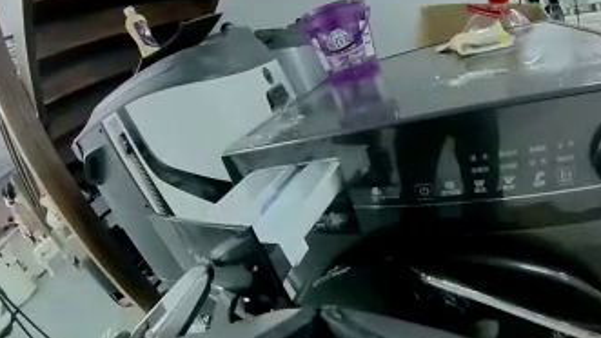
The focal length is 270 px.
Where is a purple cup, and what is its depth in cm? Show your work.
Position in the image: (340, 37)
Edge pixels: (319, 52), (370, 27)
Span in the image = √((370 − 319)² + (52 − 27)²) = 57 px
Actual span ≈ 13.3 cm
Depth = focal length × actual span ÷ span in the image = 270 × 13.3 ÷ 57 = 63.0 cm
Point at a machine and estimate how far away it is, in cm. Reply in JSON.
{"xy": [532, 166], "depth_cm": 21.4}
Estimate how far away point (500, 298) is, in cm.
25.6
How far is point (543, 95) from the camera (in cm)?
18.8
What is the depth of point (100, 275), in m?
1.439
